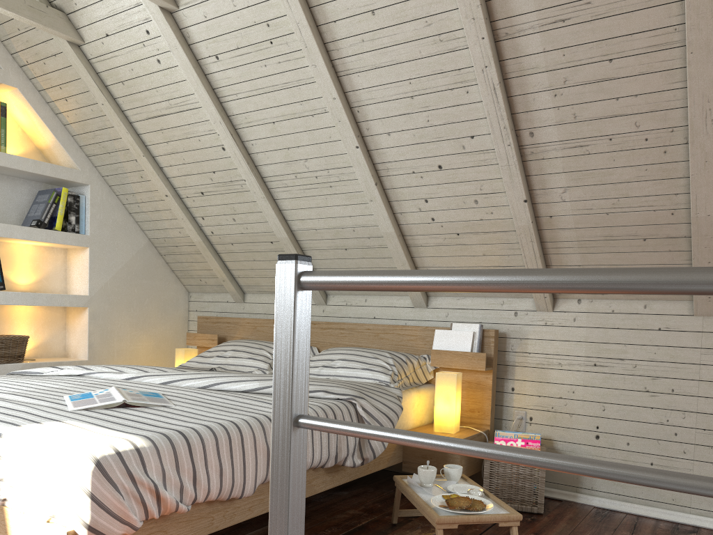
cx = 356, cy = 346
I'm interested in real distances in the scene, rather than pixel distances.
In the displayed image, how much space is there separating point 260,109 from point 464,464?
1671 millimetres

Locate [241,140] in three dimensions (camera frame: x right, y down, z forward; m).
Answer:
(-0.50, -0.91, 2.68)

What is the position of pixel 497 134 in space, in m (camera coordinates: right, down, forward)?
(0.48, -0.73, 2.10)

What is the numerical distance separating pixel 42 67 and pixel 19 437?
2.19 m

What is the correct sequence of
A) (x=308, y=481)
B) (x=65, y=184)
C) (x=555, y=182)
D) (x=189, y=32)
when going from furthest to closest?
(x=65, y=184) → (x=189, y=32) → (x=555, y=182) → (x=308, y=481)

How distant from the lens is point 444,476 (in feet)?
7.22

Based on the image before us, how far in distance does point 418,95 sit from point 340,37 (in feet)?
1.10

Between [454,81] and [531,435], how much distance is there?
143cm

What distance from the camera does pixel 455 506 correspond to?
1.81m

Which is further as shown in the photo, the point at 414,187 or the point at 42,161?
the point at 42,161

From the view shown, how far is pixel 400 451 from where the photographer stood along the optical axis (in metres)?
2.56

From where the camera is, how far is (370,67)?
2.16 m

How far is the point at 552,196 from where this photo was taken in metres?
2.24

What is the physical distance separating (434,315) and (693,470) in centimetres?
125

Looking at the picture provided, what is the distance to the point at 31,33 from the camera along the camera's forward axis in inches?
107

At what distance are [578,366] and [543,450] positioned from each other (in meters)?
0.39

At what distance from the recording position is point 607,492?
8.27 ft

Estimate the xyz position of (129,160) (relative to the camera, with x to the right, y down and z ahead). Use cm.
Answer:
(-115, -95, 312)

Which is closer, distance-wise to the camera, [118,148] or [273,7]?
[273,7]

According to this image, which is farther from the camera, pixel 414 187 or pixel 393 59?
pixel 414 187

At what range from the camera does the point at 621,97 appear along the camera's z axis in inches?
74.0

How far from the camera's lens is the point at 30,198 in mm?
3211

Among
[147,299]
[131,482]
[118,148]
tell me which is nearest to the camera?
[131,482]
